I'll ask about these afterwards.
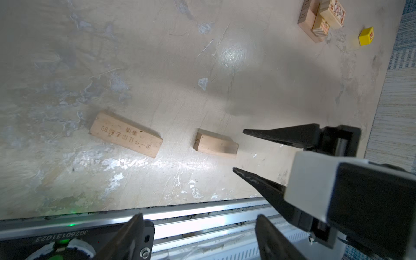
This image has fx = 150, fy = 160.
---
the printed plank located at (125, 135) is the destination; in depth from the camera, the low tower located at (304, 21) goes closer
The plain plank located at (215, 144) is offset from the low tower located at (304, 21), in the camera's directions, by 17.6 centimetres left, 21.1 centimetres down and 5.4 centimetres back.
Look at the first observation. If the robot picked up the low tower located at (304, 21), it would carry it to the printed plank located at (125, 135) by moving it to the left in the frame.
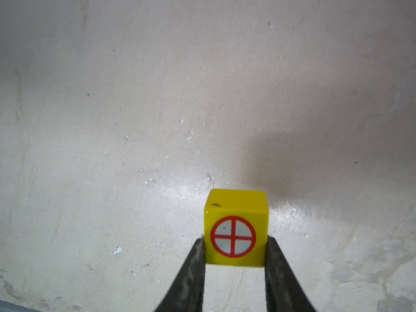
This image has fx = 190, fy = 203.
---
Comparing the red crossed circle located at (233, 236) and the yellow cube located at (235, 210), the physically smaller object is the red crossed circle.
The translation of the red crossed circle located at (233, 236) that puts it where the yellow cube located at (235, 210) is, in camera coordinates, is 0.1 centimetres right, 1.2 centimetres up and 0.2 centimetres back.
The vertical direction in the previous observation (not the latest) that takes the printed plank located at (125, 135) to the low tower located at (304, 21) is up.
